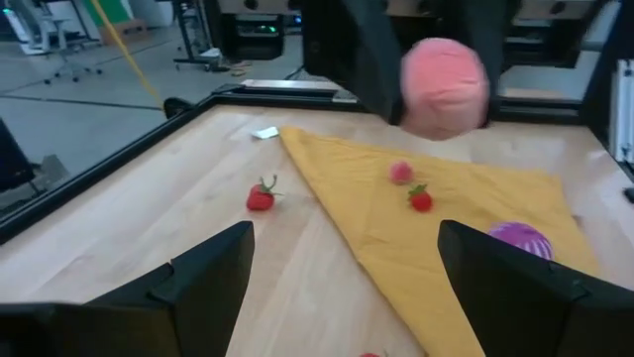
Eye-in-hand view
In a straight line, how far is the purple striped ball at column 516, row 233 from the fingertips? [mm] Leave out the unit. 242
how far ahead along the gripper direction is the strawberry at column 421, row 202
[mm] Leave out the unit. 248
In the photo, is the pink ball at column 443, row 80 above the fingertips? yes
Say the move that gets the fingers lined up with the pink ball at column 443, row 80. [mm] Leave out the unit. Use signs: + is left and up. [-25, +51]
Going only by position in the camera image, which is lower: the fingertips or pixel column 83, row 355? pixel column 83, row 355
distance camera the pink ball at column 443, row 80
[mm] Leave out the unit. 90
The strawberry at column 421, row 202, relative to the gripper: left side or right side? right
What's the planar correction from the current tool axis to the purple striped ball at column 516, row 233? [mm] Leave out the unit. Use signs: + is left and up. [-165, -86]
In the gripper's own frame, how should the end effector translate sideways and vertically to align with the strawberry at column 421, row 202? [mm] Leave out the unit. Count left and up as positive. [-108, -97]
